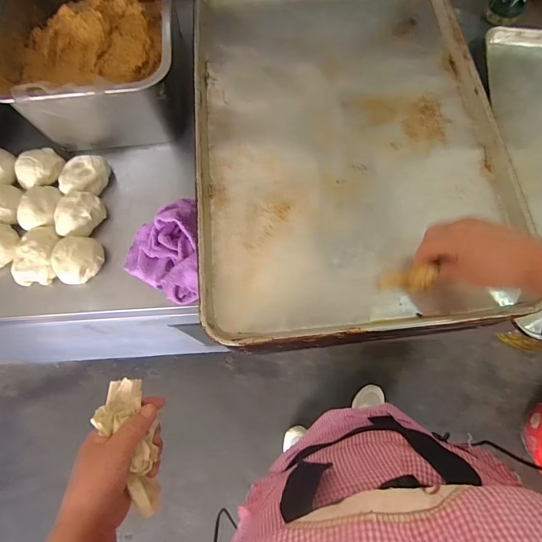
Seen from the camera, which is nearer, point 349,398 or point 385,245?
point 385,245

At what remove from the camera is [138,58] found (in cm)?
58.3

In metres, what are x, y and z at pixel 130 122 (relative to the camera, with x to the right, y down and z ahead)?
(-0.224, -0.241, 0.590)

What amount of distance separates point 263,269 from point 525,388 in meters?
1.227

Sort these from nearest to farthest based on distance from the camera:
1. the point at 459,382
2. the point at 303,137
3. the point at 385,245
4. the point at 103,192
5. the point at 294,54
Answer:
the point at 385,245 → the point at 303,137 → the point at 294,54 → the point at 103,192 → the point at 459,382

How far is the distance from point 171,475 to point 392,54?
141.2 cm

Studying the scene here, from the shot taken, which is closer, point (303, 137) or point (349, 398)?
point (303, 137)

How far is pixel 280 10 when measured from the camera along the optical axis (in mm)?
581

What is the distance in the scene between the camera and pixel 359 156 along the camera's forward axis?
0.487 meters

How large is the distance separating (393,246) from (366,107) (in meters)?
0.222

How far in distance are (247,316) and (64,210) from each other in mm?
352

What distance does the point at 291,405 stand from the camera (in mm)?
1271

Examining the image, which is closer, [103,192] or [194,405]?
[103,192]

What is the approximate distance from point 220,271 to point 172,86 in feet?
1.199

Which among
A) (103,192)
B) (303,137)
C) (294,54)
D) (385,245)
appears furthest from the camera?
(103,192)

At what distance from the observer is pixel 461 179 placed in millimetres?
473

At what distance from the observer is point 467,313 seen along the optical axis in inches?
16.34

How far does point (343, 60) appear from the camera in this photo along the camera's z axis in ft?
1.806

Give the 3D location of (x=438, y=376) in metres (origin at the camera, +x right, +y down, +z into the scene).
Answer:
(0.596, 0.370, 1.271)

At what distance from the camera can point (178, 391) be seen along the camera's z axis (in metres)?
1.341

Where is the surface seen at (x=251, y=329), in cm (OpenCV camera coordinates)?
(-2.1, 6.7, 43.3)

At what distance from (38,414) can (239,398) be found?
2.170 feet

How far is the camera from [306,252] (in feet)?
1.513
